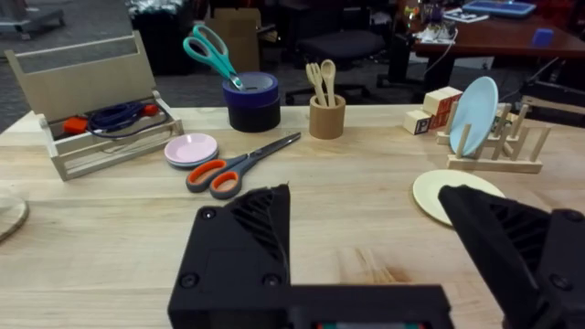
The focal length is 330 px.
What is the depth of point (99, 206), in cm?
43.3
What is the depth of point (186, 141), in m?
0.537
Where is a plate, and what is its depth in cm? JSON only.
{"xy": [478, 100], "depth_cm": 47.3}
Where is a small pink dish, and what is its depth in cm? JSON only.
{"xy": [192, 147], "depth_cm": 52.4}
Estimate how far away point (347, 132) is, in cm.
58.2
